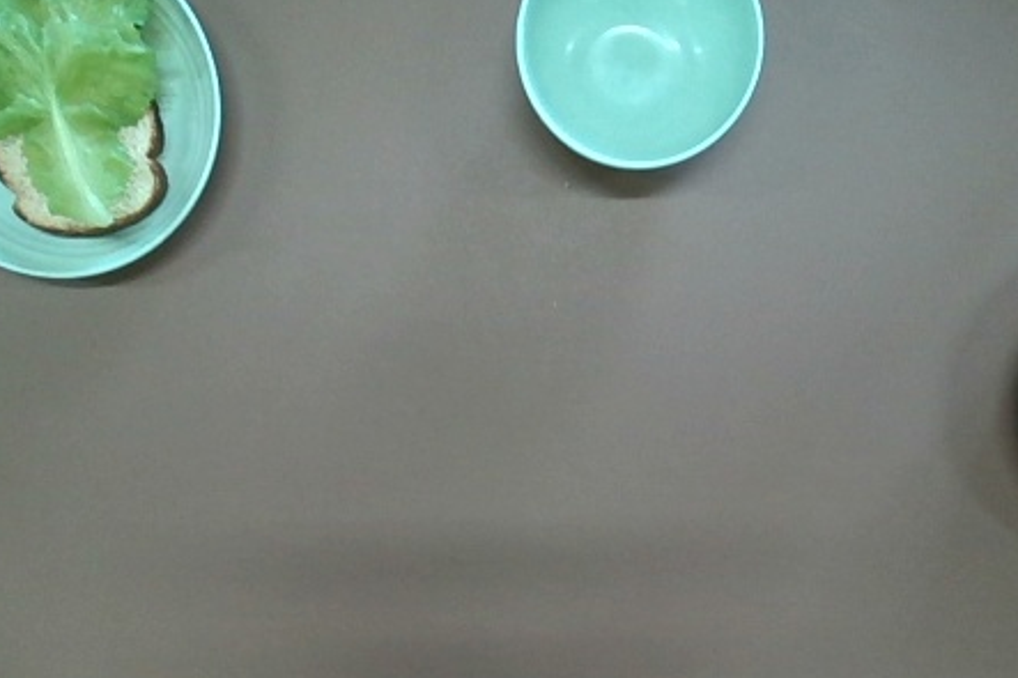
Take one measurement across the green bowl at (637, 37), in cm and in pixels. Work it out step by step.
Actual size ≈ 13.3 cm
Opposite edges: (518, 41), (761, 41)
Size in pixels = 761 - 518 = 243 px
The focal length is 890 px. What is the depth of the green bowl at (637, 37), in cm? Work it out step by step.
Depth = focal length × actual size / size in pixels = 890 × 13.3 / 243 = 48.7 cm
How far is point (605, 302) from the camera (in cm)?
55.0
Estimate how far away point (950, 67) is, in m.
0.530
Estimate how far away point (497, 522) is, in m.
0.569
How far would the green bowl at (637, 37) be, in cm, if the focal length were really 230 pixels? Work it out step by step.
Depth = focal length × actual size / size in pixels = 230 × 13.3 / 243 = 12.6 cm
